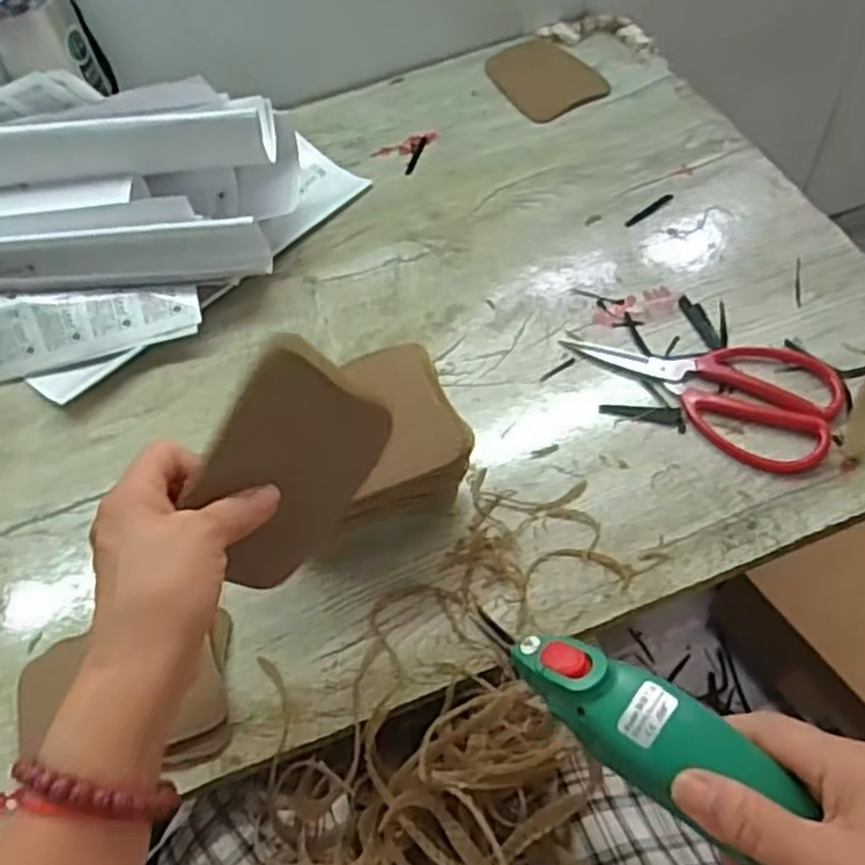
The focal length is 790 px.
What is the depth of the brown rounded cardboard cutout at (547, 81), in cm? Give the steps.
Endpoints: (485, 64), (610, 89)
Physical size ≈ 12.5 cm
Size in pixels = sqrt((610 - 485)^2 + (89 - 64)^2) = 127 px
Depth = focal length * physical size / size in pixels = 790 * 12.5 / 127 = 77.8 cm
